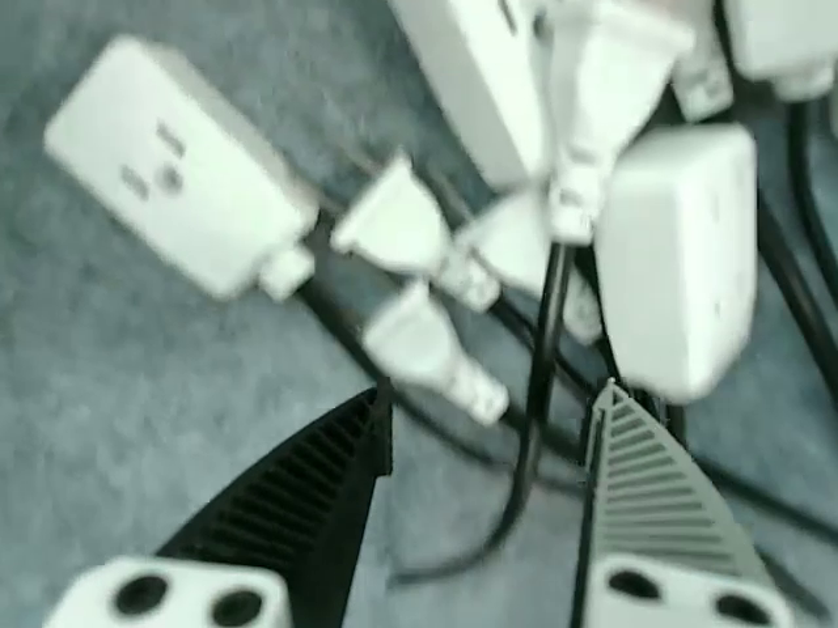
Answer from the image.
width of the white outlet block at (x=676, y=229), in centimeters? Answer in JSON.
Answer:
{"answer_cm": 3.3}
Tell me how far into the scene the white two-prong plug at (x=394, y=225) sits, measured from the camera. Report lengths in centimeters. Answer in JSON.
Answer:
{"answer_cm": 13.1}
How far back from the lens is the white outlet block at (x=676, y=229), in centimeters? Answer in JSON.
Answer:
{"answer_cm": 10.5}
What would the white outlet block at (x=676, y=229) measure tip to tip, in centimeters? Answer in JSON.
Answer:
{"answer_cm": 5.6}
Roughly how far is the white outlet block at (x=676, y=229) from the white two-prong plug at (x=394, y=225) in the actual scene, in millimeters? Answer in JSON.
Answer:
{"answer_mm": 57}
